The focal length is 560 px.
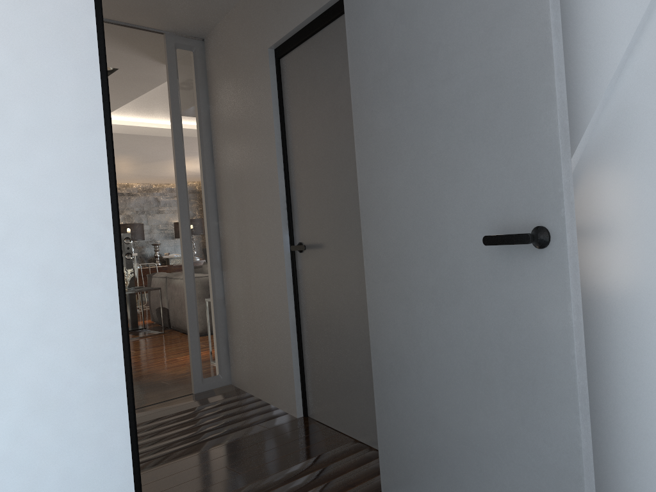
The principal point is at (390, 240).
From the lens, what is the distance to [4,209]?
130cm

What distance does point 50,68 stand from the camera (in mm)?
1383

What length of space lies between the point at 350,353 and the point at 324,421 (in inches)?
20.7

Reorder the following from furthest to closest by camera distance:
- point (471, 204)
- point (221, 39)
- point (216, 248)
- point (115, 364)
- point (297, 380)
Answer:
point (216, 248), point (221, 39), point (297, 380), point (471, 204), point (115, 364)

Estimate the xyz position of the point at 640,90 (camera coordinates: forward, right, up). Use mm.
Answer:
(1404, 626, 375)

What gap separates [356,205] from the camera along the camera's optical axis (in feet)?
8.63

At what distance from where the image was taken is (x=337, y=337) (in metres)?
2.86

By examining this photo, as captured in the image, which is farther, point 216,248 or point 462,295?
point 216,248

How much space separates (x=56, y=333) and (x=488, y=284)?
113 centimetres

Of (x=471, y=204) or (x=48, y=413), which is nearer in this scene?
(x=48, y=413)

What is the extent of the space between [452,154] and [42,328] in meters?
1.19

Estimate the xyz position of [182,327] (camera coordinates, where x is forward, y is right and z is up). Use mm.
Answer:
(6601, -2434, -1022)

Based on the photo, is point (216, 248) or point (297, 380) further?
point (216, 248)

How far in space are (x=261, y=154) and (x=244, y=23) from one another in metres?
0.82

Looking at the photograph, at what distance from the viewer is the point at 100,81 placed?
146 cm

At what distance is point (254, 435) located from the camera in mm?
2953

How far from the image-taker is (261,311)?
3527 mm

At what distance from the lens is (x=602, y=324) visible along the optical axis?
154cm

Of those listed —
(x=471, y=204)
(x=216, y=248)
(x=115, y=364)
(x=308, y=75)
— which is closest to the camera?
(x=115, y=364)

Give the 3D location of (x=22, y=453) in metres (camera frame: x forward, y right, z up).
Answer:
(1.30, -0.85, -0.49)

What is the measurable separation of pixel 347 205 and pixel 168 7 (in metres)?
1.90

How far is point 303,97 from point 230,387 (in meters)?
2.17

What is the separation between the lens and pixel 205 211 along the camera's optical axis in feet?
13.2
